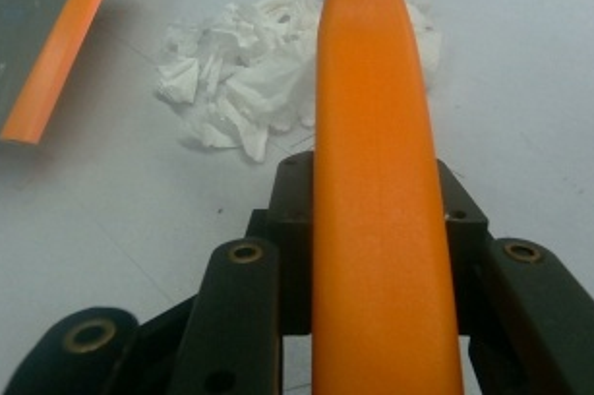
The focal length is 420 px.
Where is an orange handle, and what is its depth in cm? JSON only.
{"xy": [386, 324], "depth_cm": 6.5}
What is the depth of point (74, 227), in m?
0.211
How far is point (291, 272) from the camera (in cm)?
8.0
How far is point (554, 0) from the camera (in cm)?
29.2
